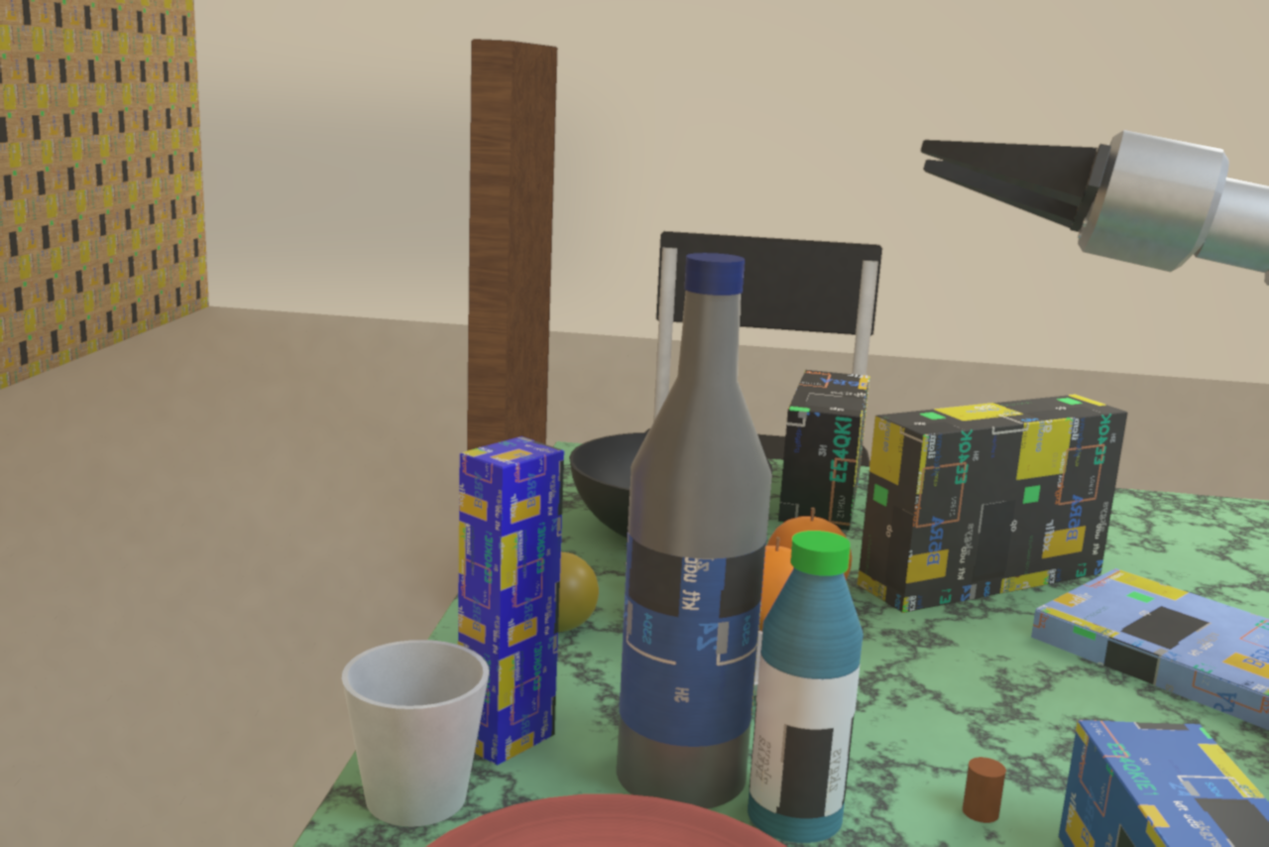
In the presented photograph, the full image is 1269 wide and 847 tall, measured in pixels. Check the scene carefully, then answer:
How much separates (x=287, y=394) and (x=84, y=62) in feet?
4.86

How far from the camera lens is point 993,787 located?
2.206 feet

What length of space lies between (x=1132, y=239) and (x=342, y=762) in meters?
1.74

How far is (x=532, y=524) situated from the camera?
0.69 m

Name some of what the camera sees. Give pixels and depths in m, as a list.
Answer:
- bottle (806, 696): 0.629 m
- box (824, 447): 1.093 m

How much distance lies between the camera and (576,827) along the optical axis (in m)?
0.63

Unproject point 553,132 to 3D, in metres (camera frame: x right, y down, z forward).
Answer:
(-0.177, -0.636, 2.674)

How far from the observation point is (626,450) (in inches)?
44.87

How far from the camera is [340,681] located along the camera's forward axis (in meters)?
2.33

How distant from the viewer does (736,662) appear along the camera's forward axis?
66.0 cm

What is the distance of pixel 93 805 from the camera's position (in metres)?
1.91

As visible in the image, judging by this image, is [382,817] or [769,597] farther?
[769,597]

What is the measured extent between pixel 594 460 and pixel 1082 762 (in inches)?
22.24

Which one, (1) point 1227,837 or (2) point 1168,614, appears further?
(2) point 1168,614

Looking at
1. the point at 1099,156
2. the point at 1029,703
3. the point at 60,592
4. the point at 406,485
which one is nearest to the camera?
the point at 1099,156

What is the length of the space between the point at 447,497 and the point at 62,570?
980 millimetres

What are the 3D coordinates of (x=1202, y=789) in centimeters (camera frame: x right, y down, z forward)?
(27.3, 17.6, 58.8)

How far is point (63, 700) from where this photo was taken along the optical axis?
87.07 inches
